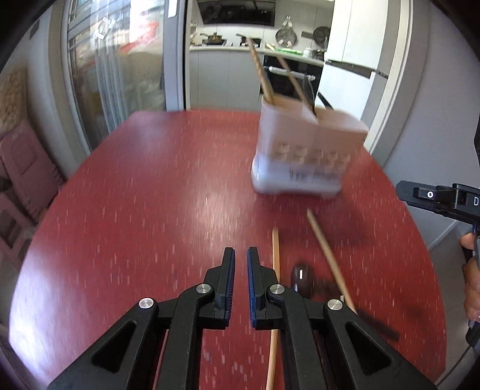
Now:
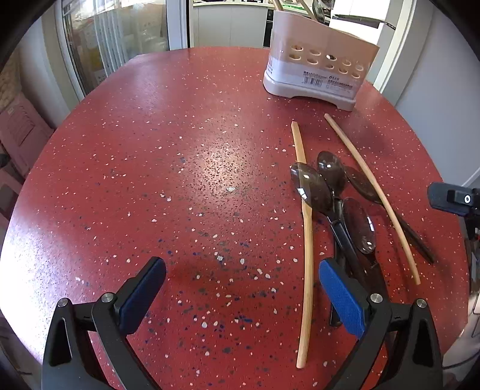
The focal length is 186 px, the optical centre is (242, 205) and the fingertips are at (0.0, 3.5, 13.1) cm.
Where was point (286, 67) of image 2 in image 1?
[272, 165]
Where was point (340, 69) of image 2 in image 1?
[325, 161]
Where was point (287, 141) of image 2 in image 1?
[266, 254]
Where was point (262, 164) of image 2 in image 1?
[242, 282]
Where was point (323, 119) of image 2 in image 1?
[305, 219]
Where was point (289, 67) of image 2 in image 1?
[274, 166]
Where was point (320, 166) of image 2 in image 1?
[294, 277]
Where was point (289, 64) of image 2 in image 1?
[274, 162]
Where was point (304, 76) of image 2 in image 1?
[289, 172]
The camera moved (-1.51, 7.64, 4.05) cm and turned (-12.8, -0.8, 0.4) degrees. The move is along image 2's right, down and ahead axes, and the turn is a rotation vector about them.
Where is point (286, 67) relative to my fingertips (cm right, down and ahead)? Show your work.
In image 1: (272, 165)
Lens distortion: too large to triangulate
Depth by eye ≈ 19.3 cm
Right of the camera ≈ 6.0 cm
Down from the camera ≈ -18.6 cm
Offset = (right, down, depth) - fingertips = (6.0, -18.6, 19.3) - (0.0, 3.5, 13.1) = (6.0, -22.1, 6.2) cm
Would closing now pinch that exact spot? no
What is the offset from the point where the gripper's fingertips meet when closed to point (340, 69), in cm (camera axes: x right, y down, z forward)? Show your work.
In image 1: (325, 161)
Lens distortion: too large to triangulate
Depth by eye ≈ 17.9 cm
Right of the camera ≈ 13.7 cm
Down from the camera ≈ -19.0 cm
Offset = (right, down, depth) - fingertips = (13.7, -19.0, 17.9) - (0.0, 3.5, 13.1) = (13.7, -22.5, 4.8) cm
Would closing now pinch that exact spot? no
